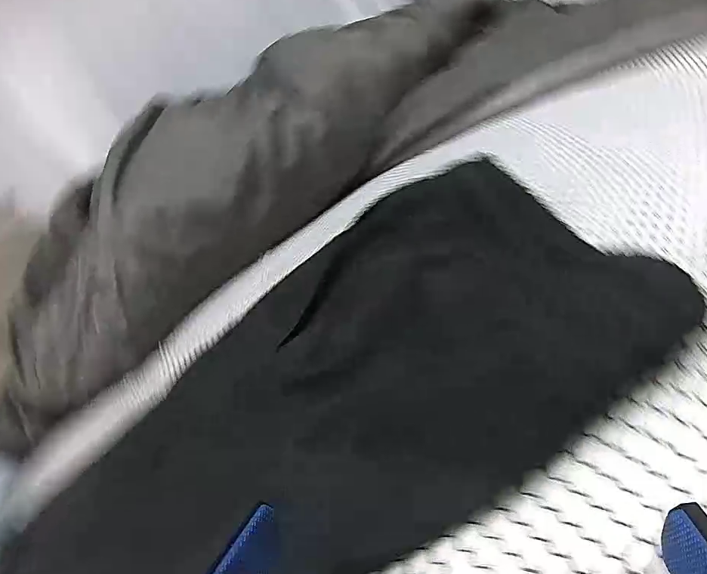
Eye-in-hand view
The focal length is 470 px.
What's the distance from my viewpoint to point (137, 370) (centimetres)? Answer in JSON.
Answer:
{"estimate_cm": 68.9}
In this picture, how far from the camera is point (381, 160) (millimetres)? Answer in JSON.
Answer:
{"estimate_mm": 639}
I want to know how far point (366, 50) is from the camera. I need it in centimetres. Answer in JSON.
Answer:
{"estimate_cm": 64.7}
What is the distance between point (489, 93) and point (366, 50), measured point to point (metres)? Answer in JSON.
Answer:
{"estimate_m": 0.217}
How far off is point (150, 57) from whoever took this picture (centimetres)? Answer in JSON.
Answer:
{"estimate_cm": 185.3}
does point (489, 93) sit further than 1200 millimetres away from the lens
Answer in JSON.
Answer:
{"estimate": false}
